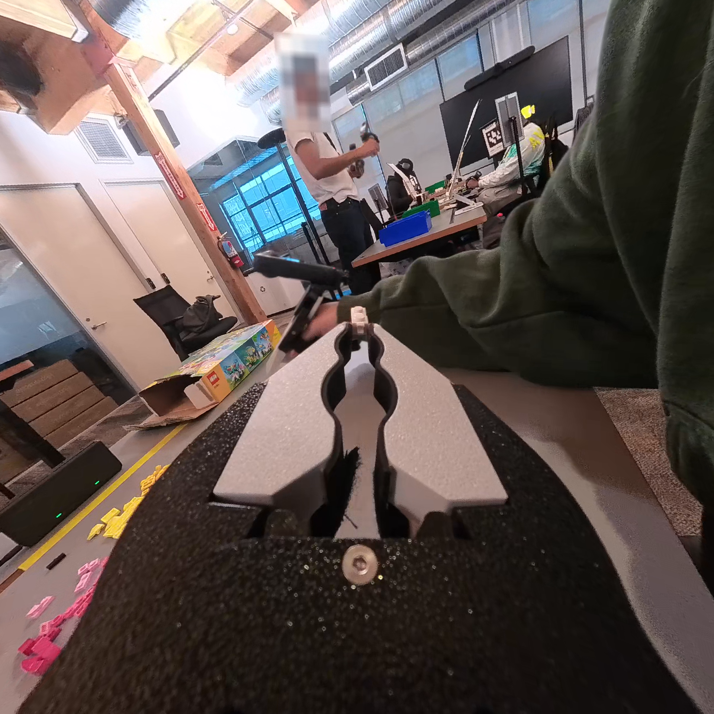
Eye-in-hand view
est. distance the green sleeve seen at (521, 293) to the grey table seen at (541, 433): 118 millimeters
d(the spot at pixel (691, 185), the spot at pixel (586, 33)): 6762 millimeters
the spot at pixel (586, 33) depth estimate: 4180 millimeters
